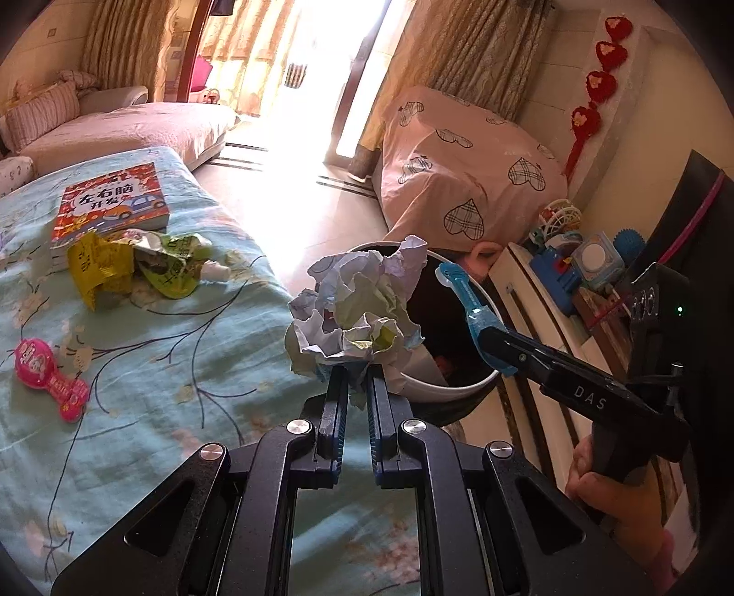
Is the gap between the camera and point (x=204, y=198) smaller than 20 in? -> Yes.
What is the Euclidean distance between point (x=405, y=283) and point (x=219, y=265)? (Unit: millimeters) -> It's about 185 mm.
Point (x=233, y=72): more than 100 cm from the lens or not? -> Yes.
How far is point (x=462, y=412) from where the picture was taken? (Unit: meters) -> Looks like 0.239 m.
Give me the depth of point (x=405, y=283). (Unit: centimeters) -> Estimated at 14.0 cm.
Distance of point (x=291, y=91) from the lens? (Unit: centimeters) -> Point (x=291, y=91) sits about 259.8 cm away.
